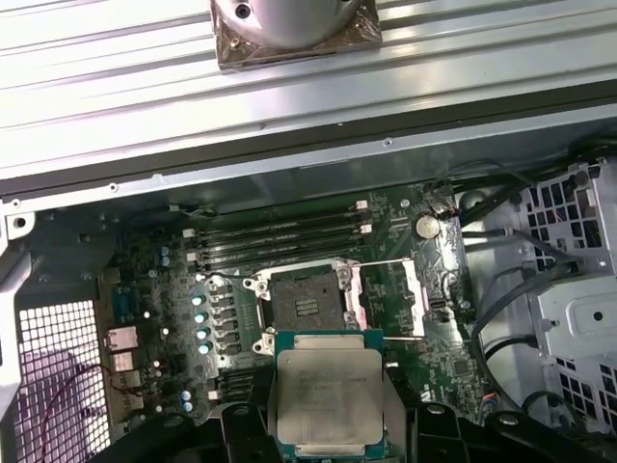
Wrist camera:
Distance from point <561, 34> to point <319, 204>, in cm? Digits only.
28.6
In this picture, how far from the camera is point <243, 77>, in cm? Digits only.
37.1
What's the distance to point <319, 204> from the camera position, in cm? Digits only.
33.3
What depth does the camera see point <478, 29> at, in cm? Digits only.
36.8
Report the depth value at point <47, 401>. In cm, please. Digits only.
23.3
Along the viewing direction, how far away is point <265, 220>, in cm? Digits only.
33.4
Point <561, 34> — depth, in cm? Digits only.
36.1
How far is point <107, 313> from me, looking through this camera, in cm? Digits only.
31.1
